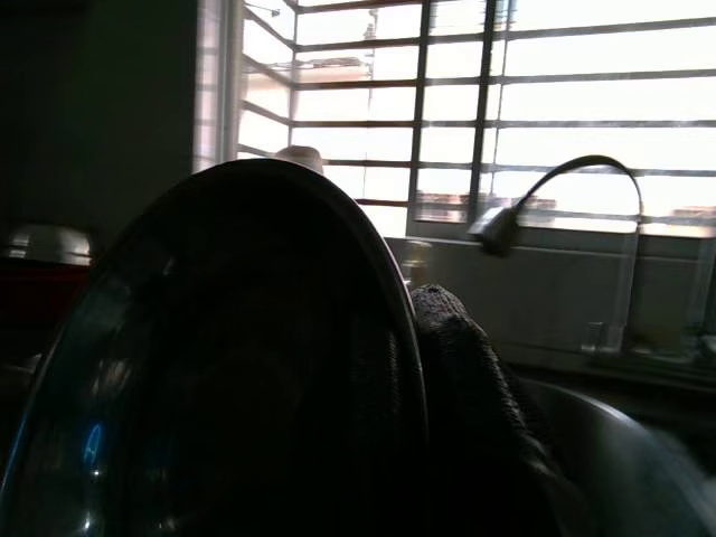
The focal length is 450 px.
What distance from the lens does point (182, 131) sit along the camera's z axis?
0.913 m

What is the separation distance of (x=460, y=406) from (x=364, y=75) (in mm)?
892

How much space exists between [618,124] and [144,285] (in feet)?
2.572

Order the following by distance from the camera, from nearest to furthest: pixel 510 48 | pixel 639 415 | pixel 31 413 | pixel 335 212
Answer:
pixel 335 212 → pixel 31 413 → pixel 639 415 → pixel 510 48

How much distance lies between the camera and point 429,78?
0.817 m

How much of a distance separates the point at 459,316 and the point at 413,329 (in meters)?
0.011

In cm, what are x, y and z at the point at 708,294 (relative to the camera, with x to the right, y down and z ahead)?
(48.1, 4.4, 61.9)

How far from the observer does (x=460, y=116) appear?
80.2cm

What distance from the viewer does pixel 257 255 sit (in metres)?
0.153

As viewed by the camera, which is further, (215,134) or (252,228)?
(215,134)

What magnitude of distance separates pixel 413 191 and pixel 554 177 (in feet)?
1.110

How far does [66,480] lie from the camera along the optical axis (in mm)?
150

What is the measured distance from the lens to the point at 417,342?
2.96 inches

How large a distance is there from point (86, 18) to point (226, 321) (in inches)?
42.60

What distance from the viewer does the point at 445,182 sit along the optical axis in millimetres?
821

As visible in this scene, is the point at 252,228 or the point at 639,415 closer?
the point at 252,228

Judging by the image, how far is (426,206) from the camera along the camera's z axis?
842mm

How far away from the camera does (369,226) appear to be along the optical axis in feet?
0.313

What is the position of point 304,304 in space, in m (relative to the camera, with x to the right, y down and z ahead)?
(-0.017, 0.013, 0.144)

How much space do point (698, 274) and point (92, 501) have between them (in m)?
0.741

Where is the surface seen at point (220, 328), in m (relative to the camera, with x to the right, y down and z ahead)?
(-0.049, 0.024, 0.163)

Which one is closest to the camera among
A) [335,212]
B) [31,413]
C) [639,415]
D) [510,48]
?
[335,212]

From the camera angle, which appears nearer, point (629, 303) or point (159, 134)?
point (629, 303)
